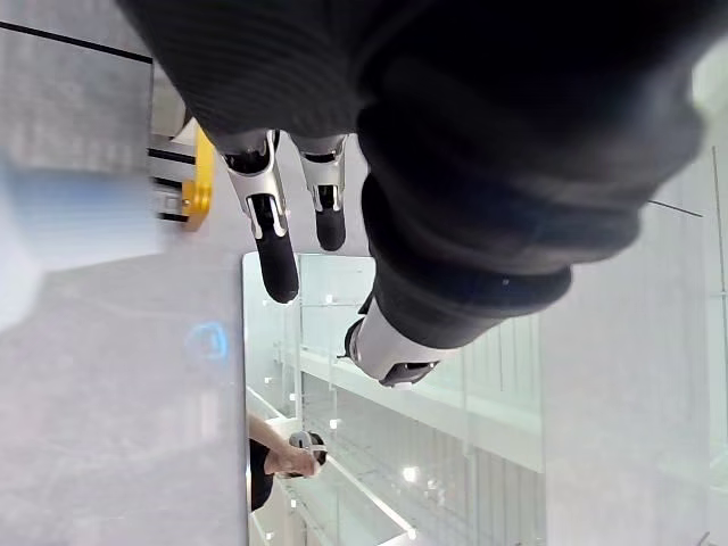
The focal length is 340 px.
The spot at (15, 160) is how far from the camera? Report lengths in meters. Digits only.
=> 0.270
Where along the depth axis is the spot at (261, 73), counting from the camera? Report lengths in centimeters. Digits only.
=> 6.4
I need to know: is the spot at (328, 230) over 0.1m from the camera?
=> yep
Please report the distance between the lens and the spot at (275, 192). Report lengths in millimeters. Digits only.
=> 147
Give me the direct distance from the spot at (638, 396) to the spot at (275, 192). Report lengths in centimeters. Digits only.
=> 112.4
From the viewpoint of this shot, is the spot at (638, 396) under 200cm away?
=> yep
